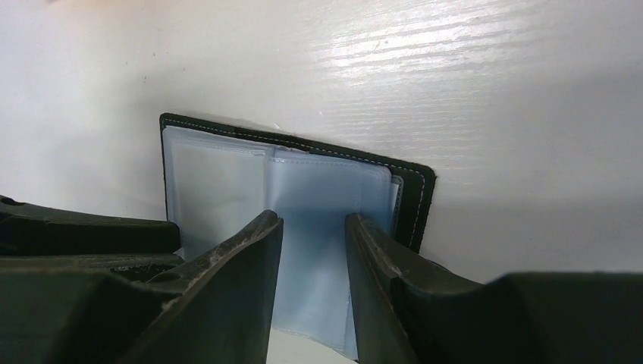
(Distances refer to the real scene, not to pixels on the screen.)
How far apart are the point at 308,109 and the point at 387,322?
106 millimetres

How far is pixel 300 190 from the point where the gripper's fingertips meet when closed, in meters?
0.016

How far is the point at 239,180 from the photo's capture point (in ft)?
0.563

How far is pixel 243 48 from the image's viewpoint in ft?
0.542

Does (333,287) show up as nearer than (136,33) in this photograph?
Yes

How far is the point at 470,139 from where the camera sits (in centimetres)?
12.5

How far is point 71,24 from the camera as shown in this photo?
0.754 ft

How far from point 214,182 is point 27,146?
0.258m

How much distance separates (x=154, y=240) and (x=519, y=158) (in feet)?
0.612

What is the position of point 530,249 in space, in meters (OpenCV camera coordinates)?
(0.081, 0.026, 0.124)

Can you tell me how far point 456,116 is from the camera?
12.6cm

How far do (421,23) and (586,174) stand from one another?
0.260 ft

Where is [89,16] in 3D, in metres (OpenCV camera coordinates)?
(-0.155, -0.111, 0.218)

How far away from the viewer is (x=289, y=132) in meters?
0.164

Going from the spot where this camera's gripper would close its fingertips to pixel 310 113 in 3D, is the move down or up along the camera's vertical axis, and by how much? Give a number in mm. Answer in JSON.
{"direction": "up", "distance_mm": 50}

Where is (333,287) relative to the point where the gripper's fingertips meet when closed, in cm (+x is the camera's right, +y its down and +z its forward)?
(0.9, 3.3, 1.0)

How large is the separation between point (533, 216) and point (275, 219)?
0.100 meters

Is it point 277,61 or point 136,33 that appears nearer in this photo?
point 277,61

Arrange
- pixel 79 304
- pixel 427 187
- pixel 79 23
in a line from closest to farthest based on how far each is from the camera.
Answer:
1. pixel 79 304
2. pixel 427 187
3. pixel 79 23

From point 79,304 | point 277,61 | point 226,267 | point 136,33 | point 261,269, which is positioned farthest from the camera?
point 136,33

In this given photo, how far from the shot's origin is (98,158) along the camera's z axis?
0.254m

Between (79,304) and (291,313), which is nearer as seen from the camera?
(79,304)

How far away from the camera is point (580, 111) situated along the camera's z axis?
10.7 cm

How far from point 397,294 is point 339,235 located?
8.6 cm

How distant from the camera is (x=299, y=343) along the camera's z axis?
19.7cm

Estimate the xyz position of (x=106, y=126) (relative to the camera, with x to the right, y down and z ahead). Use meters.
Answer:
(-0.156, -0.040, 0.238)

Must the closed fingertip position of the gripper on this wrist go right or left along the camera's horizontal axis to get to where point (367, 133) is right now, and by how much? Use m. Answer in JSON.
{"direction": "right", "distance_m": 0.024}
